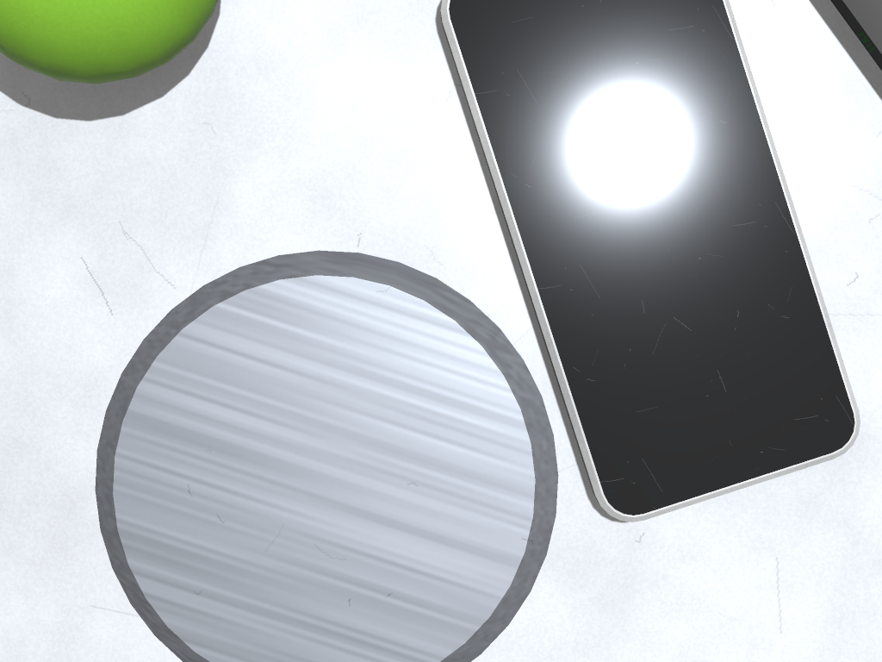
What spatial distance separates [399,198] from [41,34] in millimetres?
92

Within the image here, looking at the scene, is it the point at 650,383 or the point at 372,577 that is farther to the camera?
the point at 650,383

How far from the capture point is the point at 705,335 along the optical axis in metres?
0.28

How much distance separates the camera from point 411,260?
28.4cm

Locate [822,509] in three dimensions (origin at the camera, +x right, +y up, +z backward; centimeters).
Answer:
(9.7, -4.6, -28.5)

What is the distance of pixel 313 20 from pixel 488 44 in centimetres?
4.5

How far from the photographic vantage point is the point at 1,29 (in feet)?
0.78

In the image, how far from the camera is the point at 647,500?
0.909ft

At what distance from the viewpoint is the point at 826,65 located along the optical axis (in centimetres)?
28.2

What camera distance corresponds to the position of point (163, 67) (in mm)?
283

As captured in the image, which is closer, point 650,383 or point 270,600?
point 270,600

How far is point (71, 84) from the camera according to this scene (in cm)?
28.3

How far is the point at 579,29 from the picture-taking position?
0.899 feet

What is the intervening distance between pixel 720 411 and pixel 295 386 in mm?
138

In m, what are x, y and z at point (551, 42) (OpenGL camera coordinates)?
(0.027, 0.070, -0.274)

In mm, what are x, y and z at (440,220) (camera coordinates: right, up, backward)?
(0, 28, -284)

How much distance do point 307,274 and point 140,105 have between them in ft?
0.43

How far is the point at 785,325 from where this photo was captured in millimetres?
276

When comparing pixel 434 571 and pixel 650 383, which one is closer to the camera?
pixel 434 571

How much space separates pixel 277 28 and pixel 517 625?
0.16m

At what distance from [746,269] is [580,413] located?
0.05m
